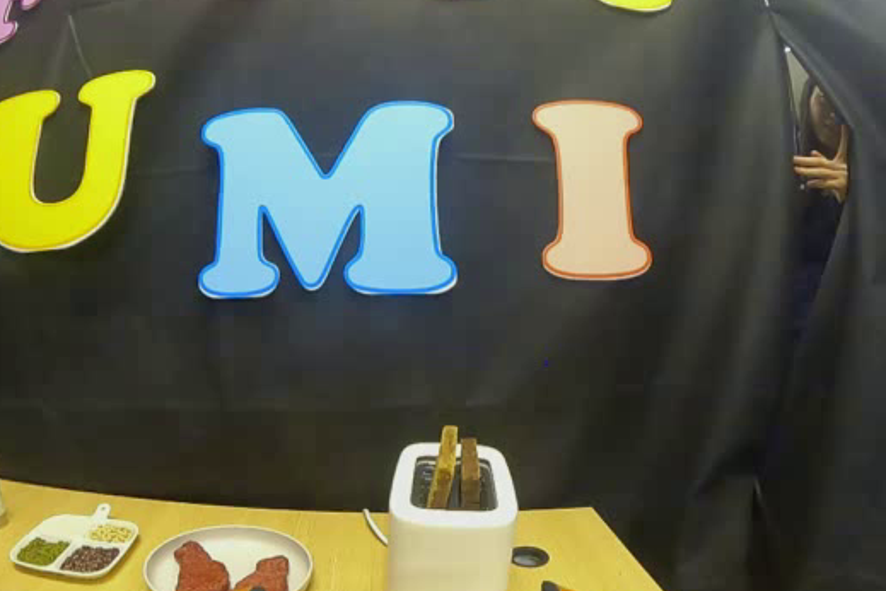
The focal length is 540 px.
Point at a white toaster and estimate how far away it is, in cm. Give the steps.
Location: (453, 562)
Opposite edges: (388, 525), (512, 536)
Size in the image = sqrt((512 - 388)^2 + (536 - 525)^2) = 124 px
Actual size: about 10.6 cm
Depth = focal length * actual size / size in the image = 540 * 10.6 / 124 = 46.2 cm
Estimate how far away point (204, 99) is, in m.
0.710
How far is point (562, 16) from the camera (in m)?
0.704
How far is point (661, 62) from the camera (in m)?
0.716
